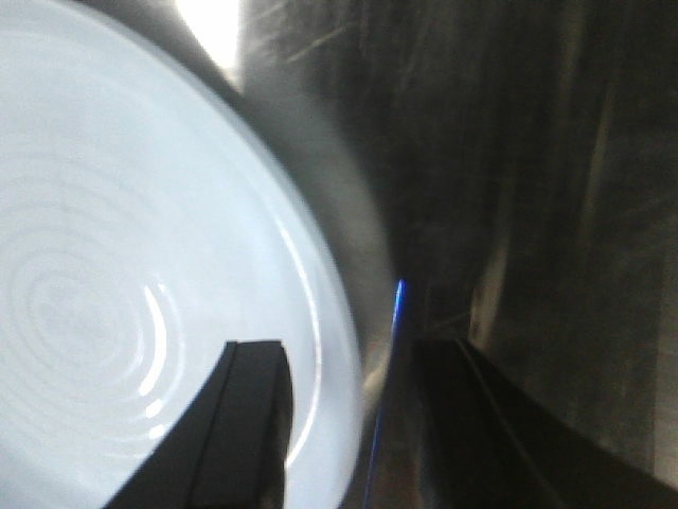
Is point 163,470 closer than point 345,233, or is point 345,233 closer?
point 163,470

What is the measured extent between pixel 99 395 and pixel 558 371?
0.434ft

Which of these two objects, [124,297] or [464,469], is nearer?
[464,469]

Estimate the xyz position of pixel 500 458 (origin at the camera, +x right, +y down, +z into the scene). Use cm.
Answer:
(2.2, 3.0, 7.2)

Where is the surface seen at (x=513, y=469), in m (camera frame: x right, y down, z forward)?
(0.023, 0.030, 0.069)

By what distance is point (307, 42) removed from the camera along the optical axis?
0.11 metres

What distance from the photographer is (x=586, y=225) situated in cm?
11.0

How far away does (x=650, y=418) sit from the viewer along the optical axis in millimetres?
119

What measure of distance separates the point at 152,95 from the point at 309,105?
0.129ft

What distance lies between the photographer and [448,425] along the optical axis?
0.08m

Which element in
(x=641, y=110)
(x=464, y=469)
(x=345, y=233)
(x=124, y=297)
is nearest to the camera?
(x=464, y=469)

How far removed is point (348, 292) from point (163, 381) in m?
0.07

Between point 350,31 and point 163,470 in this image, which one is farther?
point 350,31

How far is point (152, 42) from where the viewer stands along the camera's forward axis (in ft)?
0.41

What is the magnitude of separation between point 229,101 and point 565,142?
0.07m

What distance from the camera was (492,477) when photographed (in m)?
0.07

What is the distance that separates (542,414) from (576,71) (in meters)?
0.06

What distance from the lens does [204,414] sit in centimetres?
8.2

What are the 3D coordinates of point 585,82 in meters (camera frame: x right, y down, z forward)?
(0.047, -0.030, 0.102)

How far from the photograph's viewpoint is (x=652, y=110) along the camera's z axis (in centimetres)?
10.0

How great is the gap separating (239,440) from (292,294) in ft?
0.19

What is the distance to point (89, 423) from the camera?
6.60 inches

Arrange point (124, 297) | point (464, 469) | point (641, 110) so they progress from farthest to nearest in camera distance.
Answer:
1. point (124, 297)
2. point (641, 110)
3. point (464, 469)
